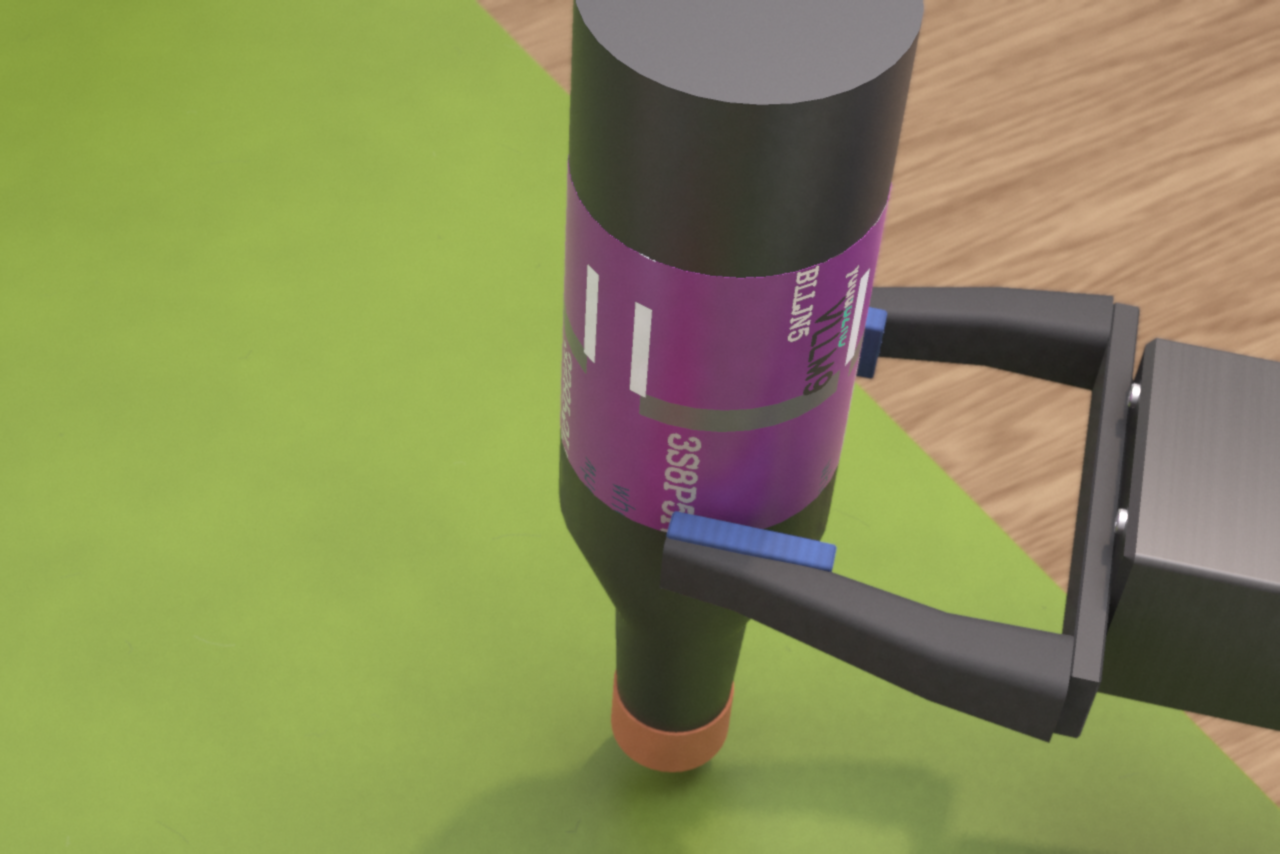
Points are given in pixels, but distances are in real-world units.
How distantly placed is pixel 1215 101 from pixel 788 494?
1546 mm

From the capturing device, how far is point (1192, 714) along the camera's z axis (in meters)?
1.377

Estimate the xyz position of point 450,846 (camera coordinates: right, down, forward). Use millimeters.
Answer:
(-47, 105, 529)

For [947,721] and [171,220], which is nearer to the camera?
[947,721]

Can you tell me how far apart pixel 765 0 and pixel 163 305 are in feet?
1.201

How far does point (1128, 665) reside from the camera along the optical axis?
1.402 feet

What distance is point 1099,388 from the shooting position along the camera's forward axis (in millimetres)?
457

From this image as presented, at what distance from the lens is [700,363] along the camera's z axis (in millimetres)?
390

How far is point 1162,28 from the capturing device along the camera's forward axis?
194.9 cm

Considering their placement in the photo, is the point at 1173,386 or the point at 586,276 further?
the point at 1173,386

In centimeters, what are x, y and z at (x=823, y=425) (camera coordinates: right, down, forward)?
(3.6, 0.0, 41.8)

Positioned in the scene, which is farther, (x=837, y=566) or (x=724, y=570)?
(x=837, y=566)

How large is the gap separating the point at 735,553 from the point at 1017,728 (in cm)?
6.4

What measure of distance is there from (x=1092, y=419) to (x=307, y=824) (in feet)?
0.728

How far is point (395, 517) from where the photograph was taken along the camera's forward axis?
611 mm

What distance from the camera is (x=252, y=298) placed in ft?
2.236

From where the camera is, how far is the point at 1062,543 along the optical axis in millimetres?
1488

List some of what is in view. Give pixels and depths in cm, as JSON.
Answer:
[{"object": "bottle", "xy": [714, 304], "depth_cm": 37.8}]
